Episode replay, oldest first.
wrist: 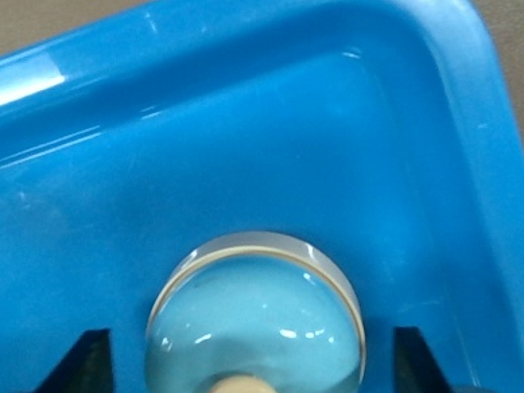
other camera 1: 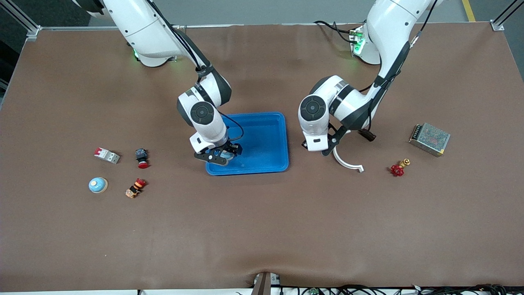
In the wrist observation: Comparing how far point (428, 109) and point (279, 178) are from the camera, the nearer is point (428, 109).
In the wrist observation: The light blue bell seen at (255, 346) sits 12.8 cm from the camera.
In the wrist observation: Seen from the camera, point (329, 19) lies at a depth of 12.2 cm.
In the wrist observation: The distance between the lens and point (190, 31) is 11.7 cm.
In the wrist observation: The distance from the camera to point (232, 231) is 16.2 cm.
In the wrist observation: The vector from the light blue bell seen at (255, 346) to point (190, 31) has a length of 7.6 cm.
